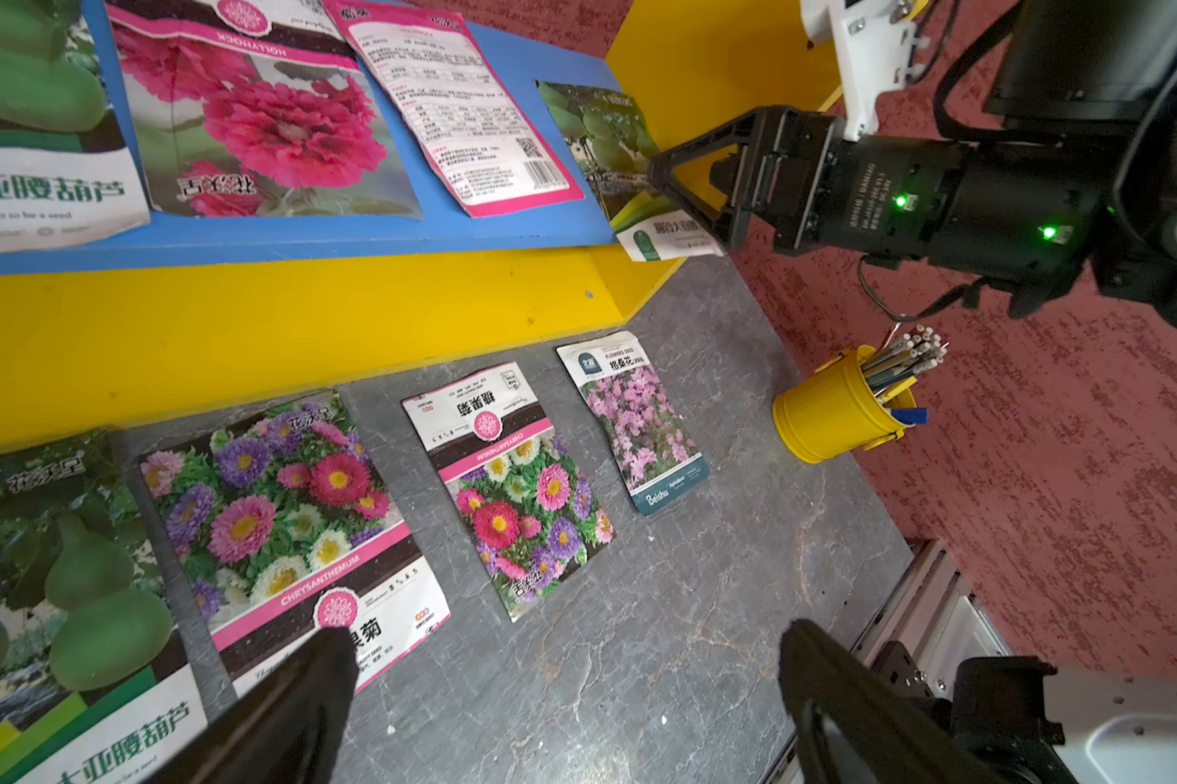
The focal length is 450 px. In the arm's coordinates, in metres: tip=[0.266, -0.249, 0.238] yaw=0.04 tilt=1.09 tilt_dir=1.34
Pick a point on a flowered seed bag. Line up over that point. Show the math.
Flowered seed bag: at (660, 460)
Going straight down, the gripper lands at: (391, 674)
Offset right in the picture: about 0.216 m
Offset up in the picture: about 0.169 m
Picture right, in the arm's axes = (cos(yaw), sin(yaw)) = (cos(0.04), sin(0.04)) = (0.999, 0.040)
Picture up, in the arm's axes = (-sin(yaw), cos(yaw)) = (-0.040, 0.999)
Move = offset right * picture right + offset up * picture up = 0.216 * (0.999, 0.040) + 0.169 * (-0.040, 0.999) = (0.209, 0.177) m
Target = tip + move = (0.266, -0.249) + (0.209, 0.177) = (0.475, -0.072) m
Distance to move = sqrt(0.209^2 + 0.177^2) = 0.274 m
Lined up before moving (within 0.02 m)? 0.274 >= 0.02, so no
